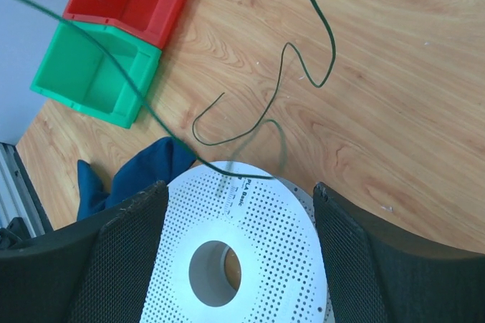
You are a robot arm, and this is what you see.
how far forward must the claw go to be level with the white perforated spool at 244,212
5.0 centimetres
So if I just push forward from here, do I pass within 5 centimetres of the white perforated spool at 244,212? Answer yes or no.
no
